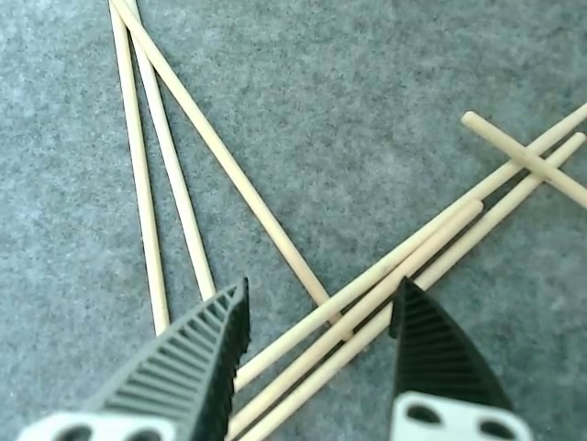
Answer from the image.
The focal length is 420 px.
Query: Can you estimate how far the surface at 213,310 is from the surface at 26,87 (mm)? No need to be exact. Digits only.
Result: 110
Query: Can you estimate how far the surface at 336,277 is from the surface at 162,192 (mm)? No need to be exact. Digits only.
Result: 66
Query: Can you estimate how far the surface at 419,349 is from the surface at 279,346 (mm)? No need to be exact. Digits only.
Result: 52
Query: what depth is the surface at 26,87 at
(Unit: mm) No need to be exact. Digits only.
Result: 149
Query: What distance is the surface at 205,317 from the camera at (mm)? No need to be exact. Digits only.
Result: 105
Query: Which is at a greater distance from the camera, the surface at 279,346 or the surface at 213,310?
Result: surface at 279,346
